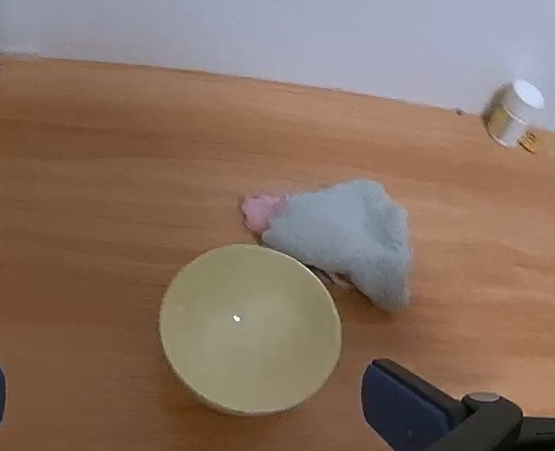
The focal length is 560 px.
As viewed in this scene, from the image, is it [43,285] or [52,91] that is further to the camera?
[52,91]

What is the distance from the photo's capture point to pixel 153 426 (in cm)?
38.3

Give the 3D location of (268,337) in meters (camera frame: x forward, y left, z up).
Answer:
(0.404, 0.006, -0.081)

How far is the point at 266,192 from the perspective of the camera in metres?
0.521

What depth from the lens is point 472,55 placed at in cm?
57.4

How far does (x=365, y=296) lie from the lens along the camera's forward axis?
0.485 meters

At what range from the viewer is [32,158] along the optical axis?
1.577 ft

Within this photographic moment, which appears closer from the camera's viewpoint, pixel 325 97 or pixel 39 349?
pixel 39 349

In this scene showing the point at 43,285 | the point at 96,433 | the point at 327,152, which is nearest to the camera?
the point at 96,433

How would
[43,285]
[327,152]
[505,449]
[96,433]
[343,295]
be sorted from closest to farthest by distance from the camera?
[505,449], [96,433], [43,285], [343,295], [327,152]

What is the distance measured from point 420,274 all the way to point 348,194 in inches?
3.97

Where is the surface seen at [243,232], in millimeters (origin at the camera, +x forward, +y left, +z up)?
(491, 30, -6)

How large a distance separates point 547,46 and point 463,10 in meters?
0.119

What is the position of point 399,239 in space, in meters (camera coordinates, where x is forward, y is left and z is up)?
(0.462, -0.102, -0.011)

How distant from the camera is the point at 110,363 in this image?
40.1 centimetres

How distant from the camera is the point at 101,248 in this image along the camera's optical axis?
1.477 feet

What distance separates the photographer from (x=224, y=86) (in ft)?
1.910

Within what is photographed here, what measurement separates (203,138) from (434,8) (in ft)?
0.877

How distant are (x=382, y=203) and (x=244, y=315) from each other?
0.568 ft

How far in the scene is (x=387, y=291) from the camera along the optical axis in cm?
45.5

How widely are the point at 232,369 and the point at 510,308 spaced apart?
28.9 cm

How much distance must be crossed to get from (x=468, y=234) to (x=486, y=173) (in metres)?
0.096
